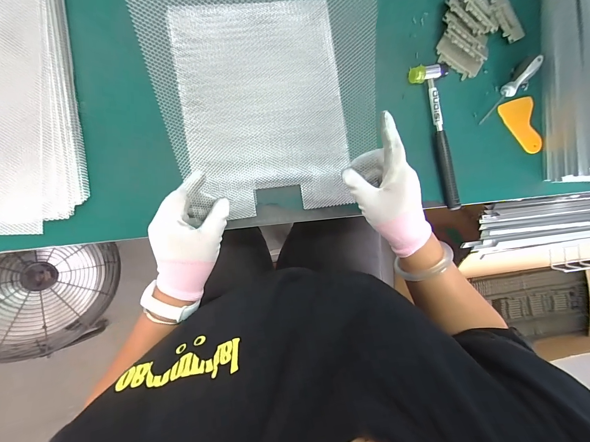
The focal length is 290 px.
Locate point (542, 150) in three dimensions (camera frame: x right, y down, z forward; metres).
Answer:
(0.453, -0.129, 0.523)

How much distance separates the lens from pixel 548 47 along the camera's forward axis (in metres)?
0.513

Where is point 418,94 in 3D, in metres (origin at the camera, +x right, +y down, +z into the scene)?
(0.212, -0.218, 0.492)

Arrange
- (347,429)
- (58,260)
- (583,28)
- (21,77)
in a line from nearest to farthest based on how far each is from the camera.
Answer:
1. (347,429)
2. (21,77)
3. (583,28)
4. (58,260)

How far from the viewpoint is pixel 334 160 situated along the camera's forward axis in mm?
468

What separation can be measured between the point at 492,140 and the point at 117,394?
0.668 m

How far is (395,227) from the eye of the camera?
0.349 meters

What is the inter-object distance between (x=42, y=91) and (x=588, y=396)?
675mm

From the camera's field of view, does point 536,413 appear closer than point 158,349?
Yes

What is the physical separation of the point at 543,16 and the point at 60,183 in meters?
0.843

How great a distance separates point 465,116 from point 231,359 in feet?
1.832

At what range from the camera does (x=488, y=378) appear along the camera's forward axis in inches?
9.26

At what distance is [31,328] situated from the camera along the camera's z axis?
2.566ft

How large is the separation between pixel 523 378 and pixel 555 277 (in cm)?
97.1

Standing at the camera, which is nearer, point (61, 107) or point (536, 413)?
point (536, 413)

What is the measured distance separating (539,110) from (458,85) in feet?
0.547

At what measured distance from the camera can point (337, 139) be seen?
0.467 meters

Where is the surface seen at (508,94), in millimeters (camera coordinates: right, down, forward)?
(371, -219, 497)

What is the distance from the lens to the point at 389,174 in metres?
0.346

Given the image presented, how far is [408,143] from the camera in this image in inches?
20.80

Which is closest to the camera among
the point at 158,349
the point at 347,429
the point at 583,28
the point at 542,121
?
the point at 347,429

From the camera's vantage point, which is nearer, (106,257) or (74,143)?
(74,143)

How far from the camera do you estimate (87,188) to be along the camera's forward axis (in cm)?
41.2
